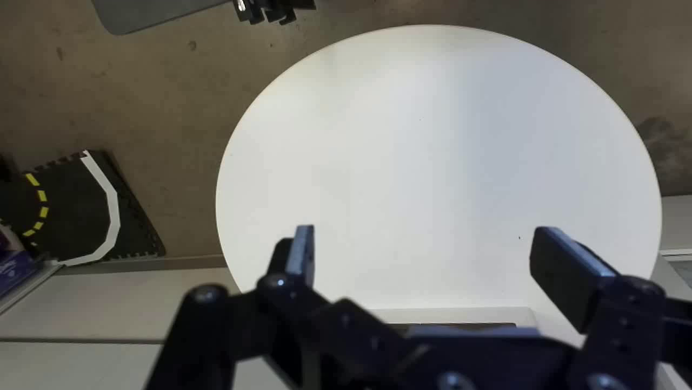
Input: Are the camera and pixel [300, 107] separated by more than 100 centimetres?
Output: No
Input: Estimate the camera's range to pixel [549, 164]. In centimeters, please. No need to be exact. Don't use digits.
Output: Seventy-four centimetres
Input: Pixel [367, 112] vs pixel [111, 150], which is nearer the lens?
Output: Pixel [367, 112]
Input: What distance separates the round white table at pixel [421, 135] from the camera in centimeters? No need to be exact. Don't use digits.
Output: Seventy-six centimetres
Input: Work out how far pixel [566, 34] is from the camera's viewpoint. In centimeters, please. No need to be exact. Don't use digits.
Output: One hundred twenty-eight centimetres
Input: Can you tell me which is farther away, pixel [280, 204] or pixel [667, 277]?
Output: Pixel [667, 277]
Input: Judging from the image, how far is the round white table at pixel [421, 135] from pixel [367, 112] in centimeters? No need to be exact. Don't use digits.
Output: Eleven centimetres
